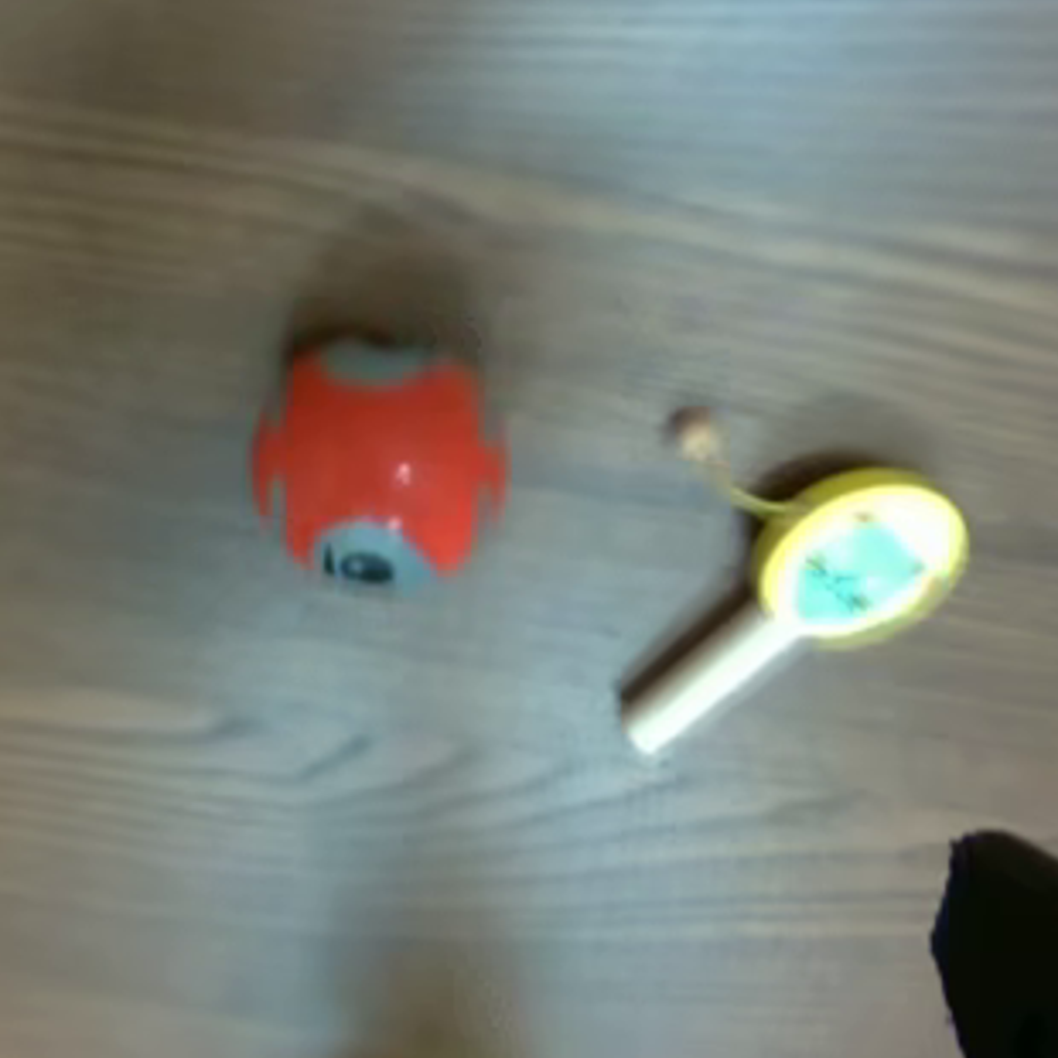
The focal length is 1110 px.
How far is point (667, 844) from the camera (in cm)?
32.9
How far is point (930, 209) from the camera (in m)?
0.257
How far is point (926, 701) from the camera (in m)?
0.307
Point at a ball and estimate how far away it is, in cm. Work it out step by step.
Pixel: (377, 445)
Opposite edges: (253, 448), (503, 480)
Apparent size = √((503 - 253)² + (480 - 448)²) = 252 px
Physical size ≈ 5.4 cm
Depth = focal length · physical size / apparent size = 1110 · 5.4 / 252 = 23.8 cm
